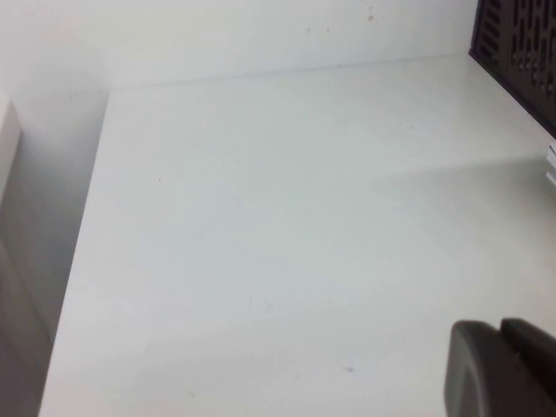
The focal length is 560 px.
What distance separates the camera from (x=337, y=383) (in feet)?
0.965

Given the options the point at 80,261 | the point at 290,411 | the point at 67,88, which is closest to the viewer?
the point at 290,411

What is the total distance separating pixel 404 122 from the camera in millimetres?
503

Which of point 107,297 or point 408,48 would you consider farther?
point 408,48

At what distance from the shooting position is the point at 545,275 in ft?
1.143

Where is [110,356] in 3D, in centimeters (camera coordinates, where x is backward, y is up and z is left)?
(-31.4, -8.3, 9.4)

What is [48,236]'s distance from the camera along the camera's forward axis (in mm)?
678

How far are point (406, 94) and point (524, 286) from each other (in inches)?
10.07

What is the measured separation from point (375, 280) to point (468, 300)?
2.17 inches

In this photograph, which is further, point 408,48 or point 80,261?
point 408,48

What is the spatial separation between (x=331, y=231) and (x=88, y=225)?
17.6 centimetres

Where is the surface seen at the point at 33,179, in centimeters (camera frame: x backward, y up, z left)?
(-62.3, 3.2, 27.1)

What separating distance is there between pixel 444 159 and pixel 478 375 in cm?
38.5

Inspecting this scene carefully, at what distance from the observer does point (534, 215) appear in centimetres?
39.5

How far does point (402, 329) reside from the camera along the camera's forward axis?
0.321 m

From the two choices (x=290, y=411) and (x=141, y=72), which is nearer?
(x=290, y=411)

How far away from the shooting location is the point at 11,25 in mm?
519

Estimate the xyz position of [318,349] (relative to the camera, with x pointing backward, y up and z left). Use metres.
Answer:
(-0.312, -0.078, -0.023)

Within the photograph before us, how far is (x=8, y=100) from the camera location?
56.4cm

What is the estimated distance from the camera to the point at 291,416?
281 mm

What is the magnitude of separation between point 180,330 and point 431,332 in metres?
0.144

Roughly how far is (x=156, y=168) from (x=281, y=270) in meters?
0.162

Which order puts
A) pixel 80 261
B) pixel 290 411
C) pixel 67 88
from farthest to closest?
pixel 67 88 > pixel 80 261 > pixel 290 411
